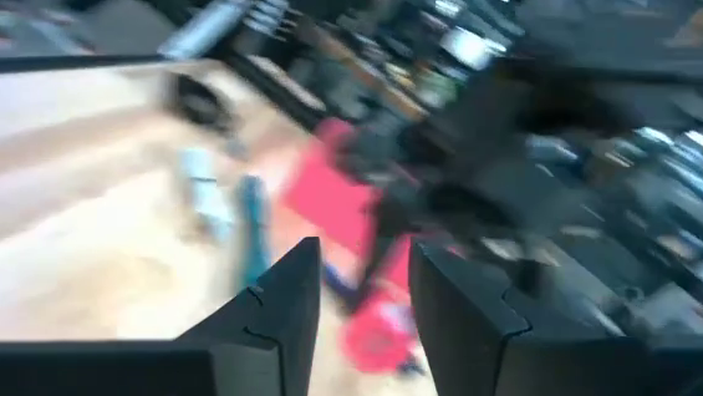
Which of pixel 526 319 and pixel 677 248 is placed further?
pixel 677 248

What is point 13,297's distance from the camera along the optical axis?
0.210 meters

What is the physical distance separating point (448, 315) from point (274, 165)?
44.7 cm

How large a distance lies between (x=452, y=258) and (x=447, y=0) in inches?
84.39

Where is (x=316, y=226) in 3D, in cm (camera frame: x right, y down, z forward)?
(-4.0, 3.1, 46.1)

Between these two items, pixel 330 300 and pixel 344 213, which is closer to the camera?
pixel 330 300

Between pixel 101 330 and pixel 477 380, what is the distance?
23.3cm

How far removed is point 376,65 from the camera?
5.529 feet

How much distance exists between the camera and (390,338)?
0.773 ft

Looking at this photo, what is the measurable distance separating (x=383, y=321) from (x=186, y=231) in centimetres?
18.3

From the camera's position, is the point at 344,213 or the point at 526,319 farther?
the point at 344,213

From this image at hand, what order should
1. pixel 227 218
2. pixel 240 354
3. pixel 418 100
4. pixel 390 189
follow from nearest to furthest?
pixel 240 354 → pixel 390 189 → pixel 227 218 → pixel 418 100

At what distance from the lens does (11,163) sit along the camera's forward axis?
26.7cm

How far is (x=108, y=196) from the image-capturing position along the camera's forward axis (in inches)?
11.86

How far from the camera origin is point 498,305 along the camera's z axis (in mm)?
70

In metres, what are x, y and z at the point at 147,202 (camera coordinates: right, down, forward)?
(-0.166, 0.003, 0.321)

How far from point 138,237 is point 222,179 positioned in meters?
0.131

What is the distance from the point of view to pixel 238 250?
0.349m

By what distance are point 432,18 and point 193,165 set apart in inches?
74.16

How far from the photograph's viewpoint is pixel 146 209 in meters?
0.315

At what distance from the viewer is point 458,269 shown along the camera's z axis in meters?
0.086

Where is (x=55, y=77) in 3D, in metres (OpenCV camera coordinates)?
(-0.279, -0.113, 0.362)

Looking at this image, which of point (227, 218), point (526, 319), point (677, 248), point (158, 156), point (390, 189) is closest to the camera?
point (526, 319)
